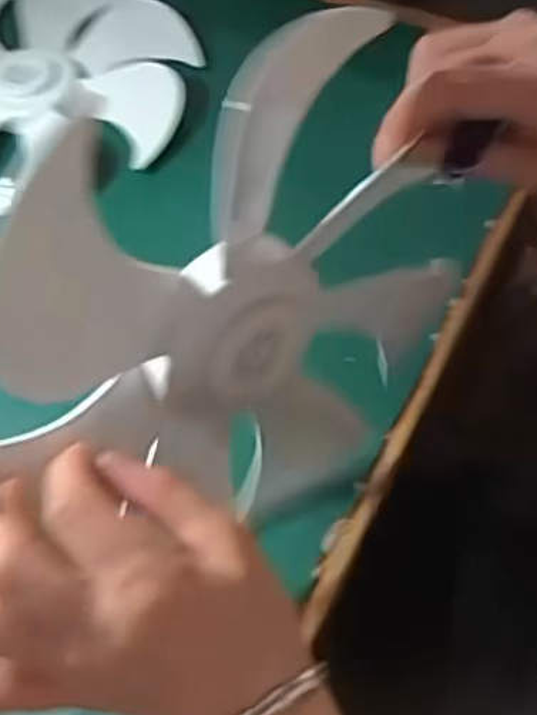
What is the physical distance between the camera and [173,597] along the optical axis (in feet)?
0.876

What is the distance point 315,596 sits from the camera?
442 millimetres

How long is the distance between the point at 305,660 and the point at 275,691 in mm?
17

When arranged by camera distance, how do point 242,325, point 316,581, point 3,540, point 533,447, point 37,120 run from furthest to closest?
point 533,447, point 37,120, point 316,581, point 242,325, point 3,540

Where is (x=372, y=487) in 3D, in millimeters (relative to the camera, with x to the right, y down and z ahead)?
(60, 73, 467)

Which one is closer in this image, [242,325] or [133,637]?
[133,637]

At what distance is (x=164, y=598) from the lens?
26.6cm

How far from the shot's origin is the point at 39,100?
2.042ft

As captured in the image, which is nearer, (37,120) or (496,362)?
(37,120)

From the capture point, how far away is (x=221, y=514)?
29.7 cm

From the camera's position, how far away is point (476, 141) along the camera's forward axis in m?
0.317

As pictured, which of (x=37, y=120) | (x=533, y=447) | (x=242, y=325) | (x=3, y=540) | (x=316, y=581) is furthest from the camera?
(x=533, y=447)

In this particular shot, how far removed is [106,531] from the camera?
26.7 centimetres

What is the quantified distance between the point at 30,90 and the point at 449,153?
42.6cm

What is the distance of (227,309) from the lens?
318 mm

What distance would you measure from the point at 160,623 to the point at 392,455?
23.5 cm

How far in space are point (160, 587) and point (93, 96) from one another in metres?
0.473

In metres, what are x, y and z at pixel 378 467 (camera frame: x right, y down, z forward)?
(0.063, 0.063, 0.471)

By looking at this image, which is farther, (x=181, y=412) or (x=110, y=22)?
(x=110, y=22)

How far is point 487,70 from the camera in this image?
0.296 m

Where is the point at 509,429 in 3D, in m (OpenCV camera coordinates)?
(0.344, 0.100, 1.153)

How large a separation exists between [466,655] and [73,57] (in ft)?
1.778

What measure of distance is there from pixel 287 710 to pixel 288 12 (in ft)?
1.985
